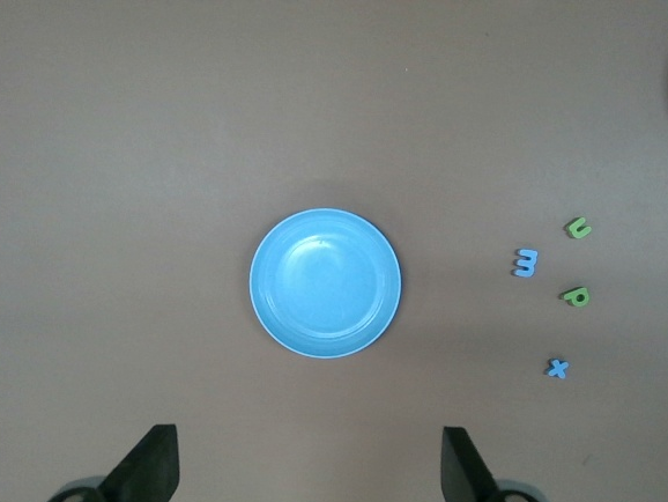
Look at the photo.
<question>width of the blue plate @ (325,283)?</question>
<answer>Approx. 20.2 centimeters</answer>
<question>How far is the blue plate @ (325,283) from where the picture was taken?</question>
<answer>Approx. 61.2 centimeters</answer>
